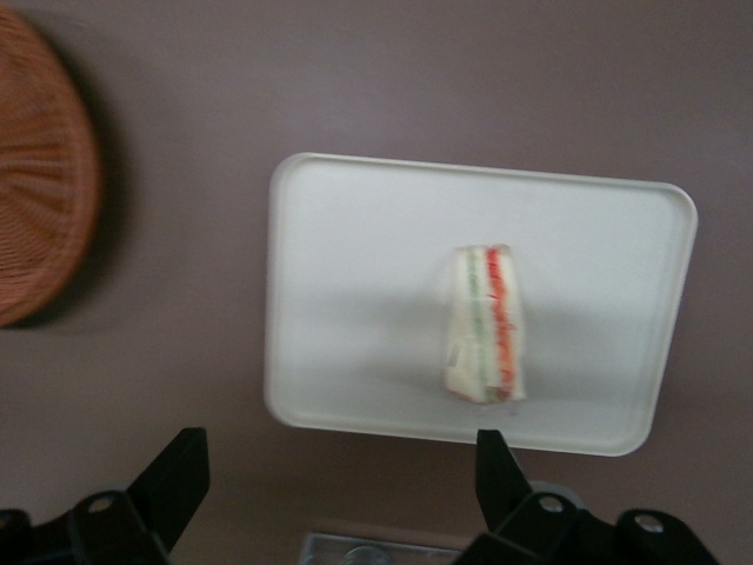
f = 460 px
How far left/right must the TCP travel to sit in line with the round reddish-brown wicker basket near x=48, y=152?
Left 28 cm
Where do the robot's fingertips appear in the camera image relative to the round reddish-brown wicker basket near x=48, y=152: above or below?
Below
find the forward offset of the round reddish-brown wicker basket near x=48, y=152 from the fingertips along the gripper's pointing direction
26 cm
